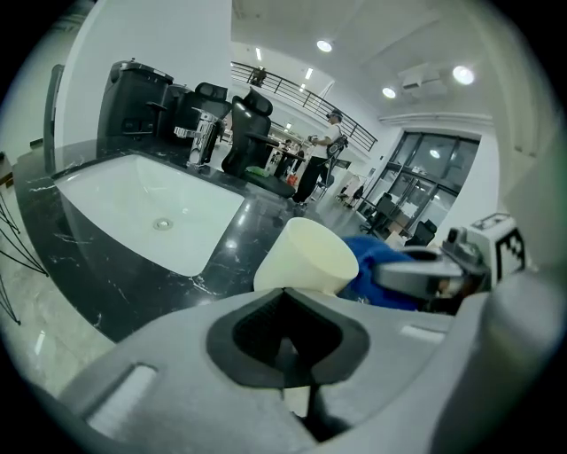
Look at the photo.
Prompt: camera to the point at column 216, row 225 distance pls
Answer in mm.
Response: The depth is 213 millimetres.

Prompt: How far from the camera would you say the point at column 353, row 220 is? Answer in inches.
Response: Its depth is about 150.2 inches.

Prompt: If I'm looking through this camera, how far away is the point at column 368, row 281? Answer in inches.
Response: Roughly 5.1 inches from the viewpoint.

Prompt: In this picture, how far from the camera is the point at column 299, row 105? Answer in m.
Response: I'd say 4.148 metres.

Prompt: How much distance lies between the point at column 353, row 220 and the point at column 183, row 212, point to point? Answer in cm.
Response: My estimate is 430.4 centimetres.

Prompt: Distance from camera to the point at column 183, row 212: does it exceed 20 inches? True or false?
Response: false

